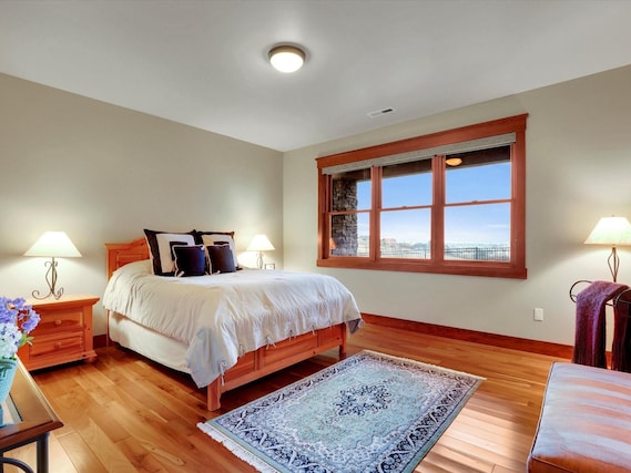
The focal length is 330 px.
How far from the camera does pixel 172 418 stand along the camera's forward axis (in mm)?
2072

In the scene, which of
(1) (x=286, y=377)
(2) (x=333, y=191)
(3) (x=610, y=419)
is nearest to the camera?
(3) (x=610, y=419)

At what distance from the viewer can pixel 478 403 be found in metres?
2.23

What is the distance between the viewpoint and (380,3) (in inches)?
81.8

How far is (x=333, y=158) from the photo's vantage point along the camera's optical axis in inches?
191

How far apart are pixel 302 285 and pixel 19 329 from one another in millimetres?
1930

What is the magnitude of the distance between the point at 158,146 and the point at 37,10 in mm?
1849

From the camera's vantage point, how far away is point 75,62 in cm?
277

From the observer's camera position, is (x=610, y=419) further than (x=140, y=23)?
No

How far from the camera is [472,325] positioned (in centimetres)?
359

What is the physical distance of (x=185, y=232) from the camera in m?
4.20

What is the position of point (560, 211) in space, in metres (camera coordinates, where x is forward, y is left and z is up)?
(3.10, -2.30, 0.24)

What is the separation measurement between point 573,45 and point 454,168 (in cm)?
152

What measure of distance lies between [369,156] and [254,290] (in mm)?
2732

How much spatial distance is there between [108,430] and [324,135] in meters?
3.97

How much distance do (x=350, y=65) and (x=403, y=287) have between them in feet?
8.48

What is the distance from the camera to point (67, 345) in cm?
290

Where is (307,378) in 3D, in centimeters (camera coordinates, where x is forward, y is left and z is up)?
(265, 6, -113)

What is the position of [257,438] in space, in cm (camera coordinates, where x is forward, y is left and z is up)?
(186, 32, -112)

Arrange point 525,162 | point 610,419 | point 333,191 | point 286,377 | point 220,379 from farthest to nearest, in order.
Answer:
point 333,191 → point 525,162 → point 286,377 → point 220,379 → point 610,419

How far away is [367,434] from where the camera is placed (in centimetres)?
189

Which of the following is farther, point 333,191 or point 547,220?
point 333,191
